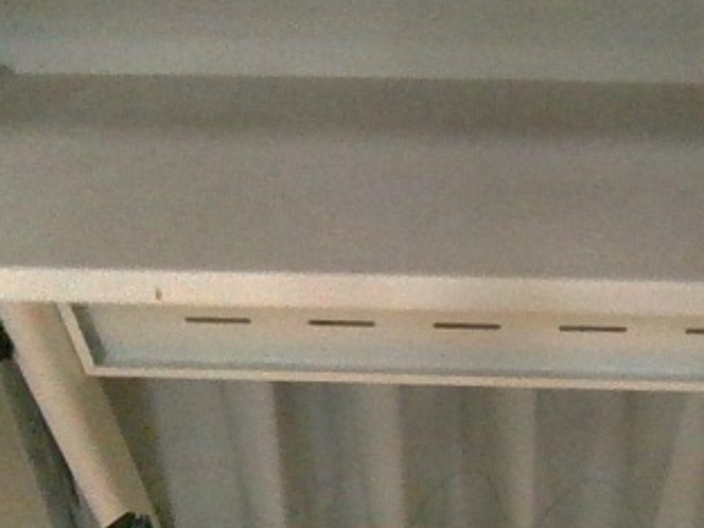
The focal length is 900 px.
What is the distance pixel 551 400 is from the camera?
711 millimetres

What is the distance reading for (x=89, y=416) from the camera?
2.004ft

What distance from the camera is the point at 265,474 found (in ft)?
2.463

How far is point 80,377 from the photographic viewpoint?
1.955 ft

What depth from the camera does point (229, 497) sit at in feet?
2.653

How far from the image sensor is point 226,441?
780 mm

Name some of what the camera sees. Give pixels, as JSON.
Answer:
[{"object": "grey table", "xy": [450, 208]}]

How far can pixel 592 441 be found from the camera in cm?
72.3

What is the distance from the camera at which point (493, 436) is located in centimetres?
72.8
